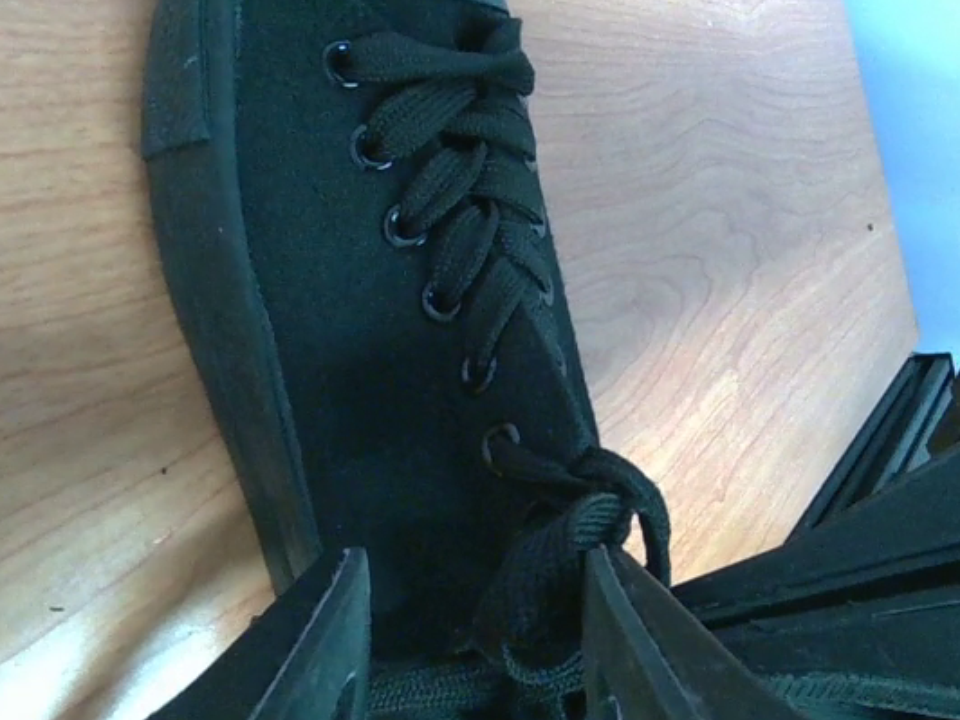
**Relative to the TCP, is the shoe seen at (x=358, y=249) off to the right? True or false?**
false

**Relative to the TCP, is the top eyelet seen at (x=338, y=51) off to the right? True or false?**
false

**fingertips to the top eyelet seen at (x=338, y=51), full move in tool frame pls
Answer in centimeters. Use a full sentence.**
Go 2.7 cm to the left, 6.5 cm up and 7.2 cm forward.

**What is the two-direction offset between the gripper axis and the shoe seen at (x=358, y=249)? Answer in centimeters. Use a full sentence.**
It's 2.3 cm to the left and 3.0 cm up in the gripper's frame.

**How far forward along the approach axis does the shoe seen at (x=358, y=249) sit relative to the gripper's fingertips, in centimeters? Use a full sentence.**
The approach-axis offset between the TCP and the shoe seen at (x=358, y=249) is 5.9 cm.

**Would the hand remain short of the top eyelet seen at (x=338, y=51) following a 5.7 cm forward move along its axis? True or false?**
true

